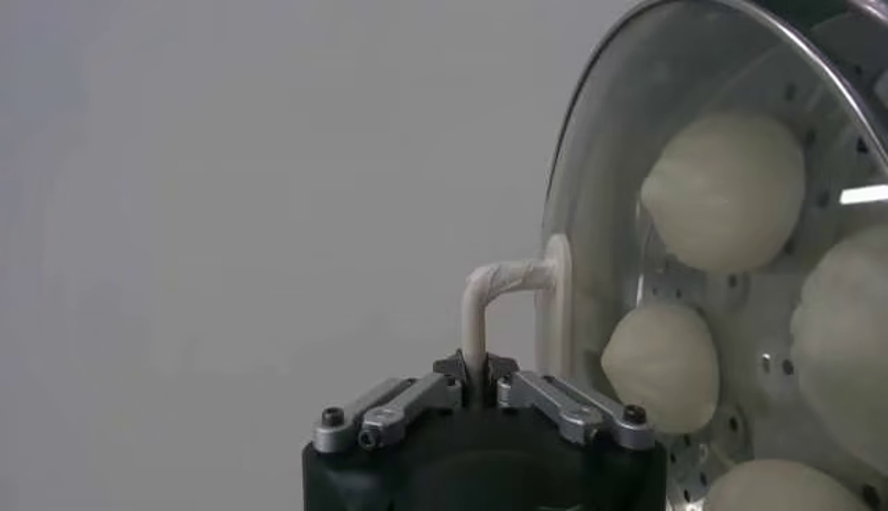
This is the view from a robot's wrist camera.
A grasp on the baozi requires a jaw opening of about 6.6cm.
The baozi appears at a camera distance of 19.9cm.
